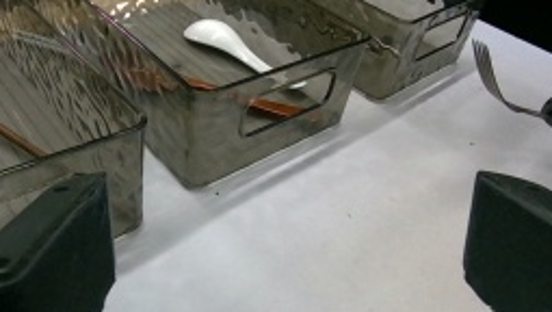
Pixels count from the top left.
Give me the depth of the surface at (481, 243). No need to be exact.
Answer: ~0.09 m
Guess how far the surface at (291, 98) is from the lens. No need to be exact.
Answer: ~0.39 m
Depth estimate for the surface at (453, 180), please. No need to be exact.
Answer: ~0.35 m
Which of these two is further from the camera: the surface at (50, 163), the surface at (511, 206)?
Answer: the surface at (50, 163)
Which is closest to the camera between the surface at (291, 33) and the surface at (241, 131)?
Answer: the surface at (241, 131)
